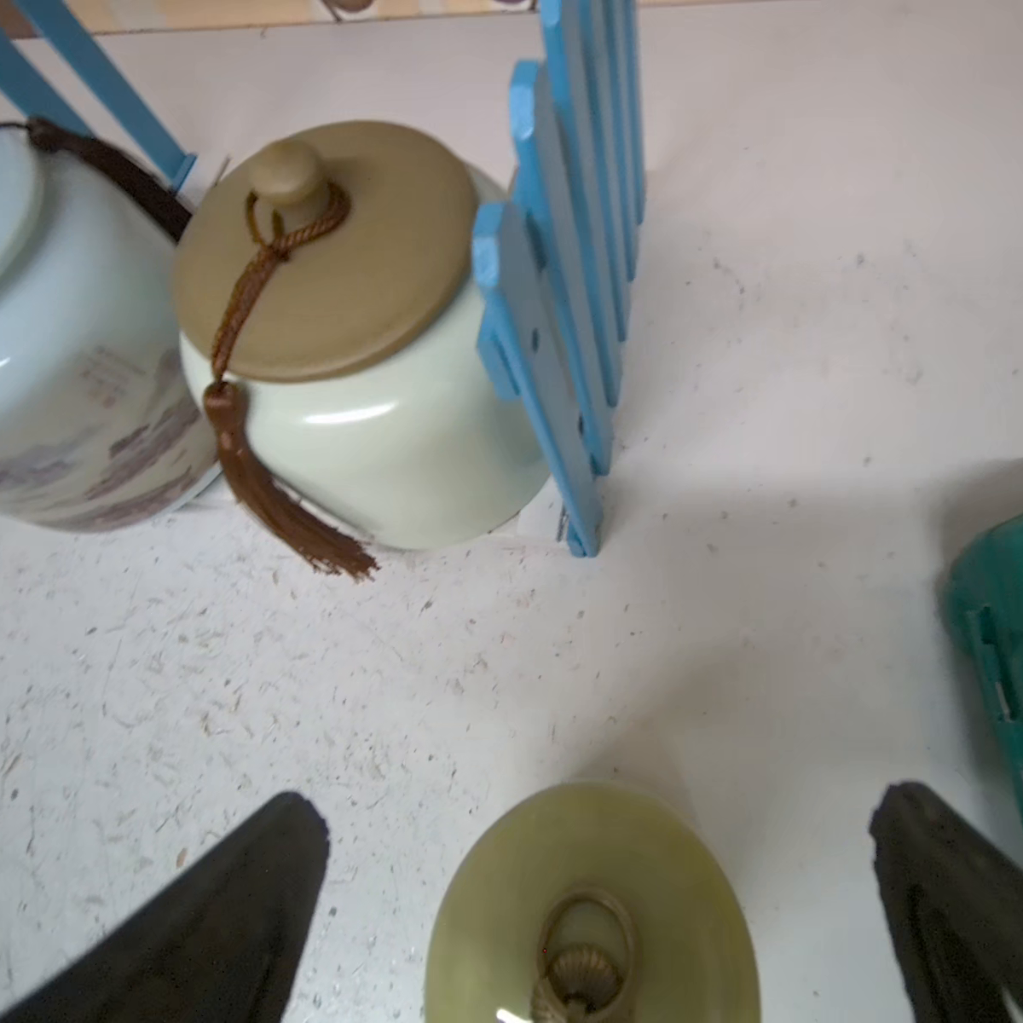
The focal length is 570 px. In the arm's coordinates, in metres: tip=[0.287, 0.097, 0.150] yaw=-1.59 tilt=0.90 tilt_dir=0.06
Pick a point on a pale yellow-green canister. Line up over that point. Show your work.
Pale yellow-green canister: at (590, 904)
Where the gripper would land: (611, 814)
Gap right in the image ~ -0.006 m
Gap up in the image ~ -0.017 m
Image right, in the arm's axes = (cos(yaw), sin(yaw)) = (cos(-1.59), sin(-1.59)) = (-0.019, -1.000)
Image up, in the arm's axes = (-sin(yaw), cos(yaw)) = (1.000, -0.019)
Move = gap right * image right + gap up * image up = -0.006 * (-0.019, -1.000) + (-0.017) * (1.000, -0.019) = (-0.017, 0.006) m
Goal = tip + move = (0.287, 0.097) + (-0.017, 0.006) = (0.270, 0.103) m
Length of the move = sqrt((-0.017)**2 + 0.006**2) = 0.018 m
Already lined up (within 0.02 m)? 0.018 < 0.02, so yes
